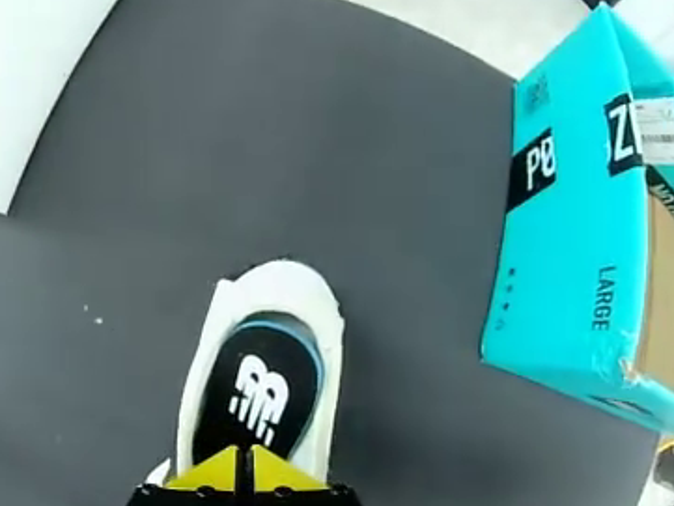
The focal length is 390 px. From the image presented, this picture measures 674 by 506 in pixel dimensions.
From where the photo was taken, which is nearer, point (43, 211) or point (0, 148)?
point (0, 148)

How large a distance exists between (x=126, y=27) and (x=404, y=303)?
1.151 feet

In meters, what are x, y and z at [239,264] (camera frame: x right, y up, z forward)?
(-0.068, -0.007, 0.274)

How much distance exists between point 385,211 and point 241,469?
0.243 meters

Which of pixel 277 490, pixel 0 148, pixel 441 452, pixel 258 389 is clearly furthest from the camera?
pixel 441 452

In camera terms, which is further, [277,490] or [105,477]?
[105,477]

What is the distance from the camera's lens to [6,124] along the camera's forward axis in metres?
0.205

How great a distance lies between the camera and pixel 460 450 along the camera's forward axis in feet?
0.946

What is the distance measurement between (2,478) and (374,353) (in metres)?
0.325

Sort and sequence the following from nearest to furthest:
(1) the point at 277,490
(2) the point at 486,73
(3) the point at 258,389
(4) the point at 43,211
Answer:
(1) the point at 277,490, (3) the point at 258,389, (4) the point at 43,211, (2) the point at 486,73

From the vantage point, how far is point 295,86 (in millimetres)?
313

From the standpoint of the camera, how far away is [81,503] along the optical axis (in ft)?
0.689

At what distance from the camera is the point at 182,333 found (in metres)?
0.256

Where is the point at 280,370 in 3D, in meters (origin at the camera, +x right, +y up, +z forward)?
(-0.025, -0.055, 0.177)

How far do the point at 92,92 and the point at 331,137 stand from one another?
208mm

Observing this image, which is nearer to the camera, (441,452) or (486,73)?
(441,452)

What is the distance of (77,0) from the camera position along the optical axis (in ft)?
0.758

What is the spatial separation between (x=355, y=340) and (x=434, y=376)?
0.234ft

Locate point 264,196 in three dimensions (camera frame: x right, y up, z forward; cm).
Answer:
(-5.3, 4.2, 28.8)

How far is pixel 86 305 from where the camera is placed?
24.3 cm

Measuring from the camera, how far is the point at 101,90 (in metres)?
0.277

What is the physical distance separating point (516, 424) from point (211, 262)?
29.2 cm

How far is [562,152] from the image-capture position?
266 mm
